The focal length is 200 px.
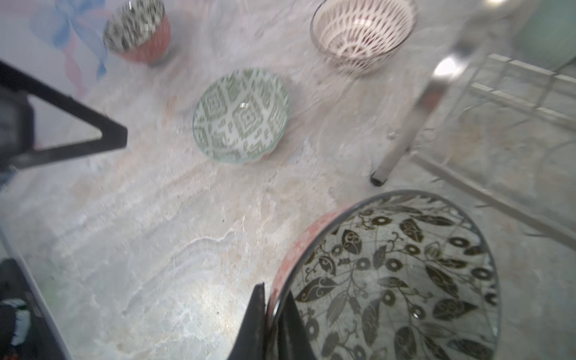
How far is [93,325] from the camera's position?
234 mm

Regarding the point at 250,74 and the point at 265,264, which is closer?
the point at 265,264

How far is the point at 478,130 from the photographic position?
24.5 cm

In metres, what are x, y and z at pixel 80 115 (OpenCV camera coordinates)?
(-0.141, -0.041, 0.126)

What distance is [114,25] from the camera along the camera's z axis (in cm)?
33.9

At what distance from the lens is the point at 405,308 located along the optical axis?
131 millimetres

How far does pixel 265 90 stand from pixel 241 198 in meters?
0.137

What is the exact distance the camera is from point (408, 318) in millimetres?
129

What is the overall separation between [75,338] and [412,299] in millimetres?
377

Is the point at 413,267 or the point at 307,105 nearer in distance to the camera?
the point at 413,267

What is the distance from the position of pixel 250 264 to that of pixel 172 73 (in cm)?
34.6

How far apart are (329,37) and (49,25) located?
0.501 m

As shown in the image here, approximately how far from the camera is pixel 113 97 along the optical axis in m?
0.361

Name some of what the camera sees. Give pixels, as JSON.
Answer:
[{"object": "bowl", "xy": [390, 274]}]

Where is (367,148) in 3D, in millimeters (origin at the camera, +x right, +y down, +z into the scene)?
(97, -37, 258)

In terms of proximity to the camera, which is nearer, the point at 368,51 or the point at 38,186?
the point at 368,51

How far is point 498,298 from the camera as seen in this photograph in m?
0.114

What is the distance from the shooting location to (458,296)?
0.122 metres
